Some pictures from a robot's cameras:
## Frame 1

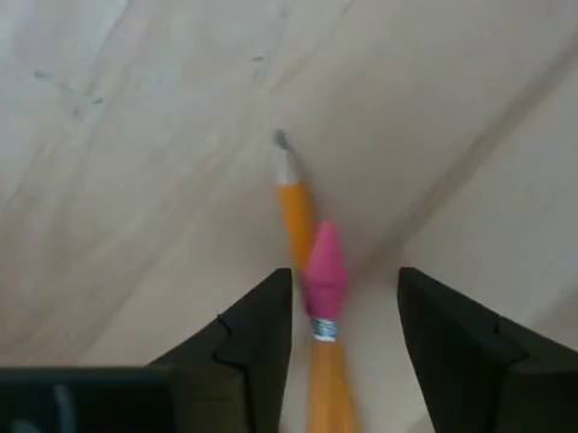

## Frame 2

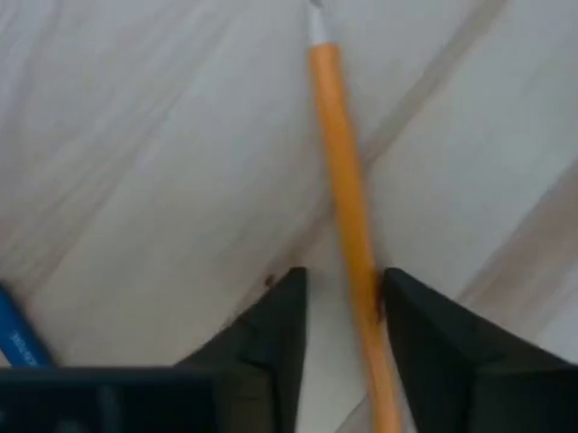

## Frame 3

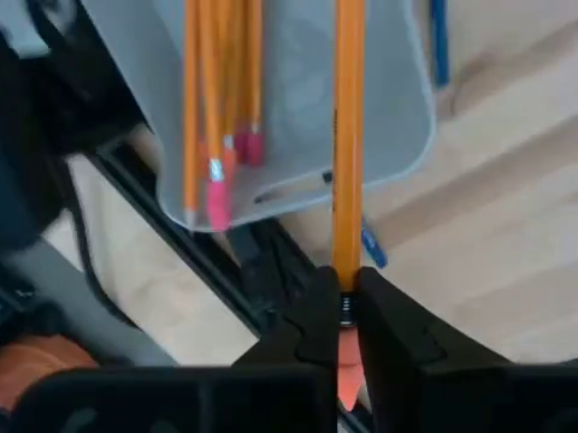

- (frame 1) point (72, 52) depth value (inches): 4.2
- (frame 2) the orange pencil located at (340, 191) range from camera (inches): 3.6
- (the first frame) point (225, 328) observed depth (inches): 2.8
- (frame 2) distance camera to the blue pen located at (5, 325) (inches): 3.9
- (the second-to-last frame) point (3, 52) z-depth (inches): 3.6
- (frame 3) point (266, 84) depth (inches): 9.3
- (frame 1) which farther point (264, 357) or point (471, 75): point (471, 75)
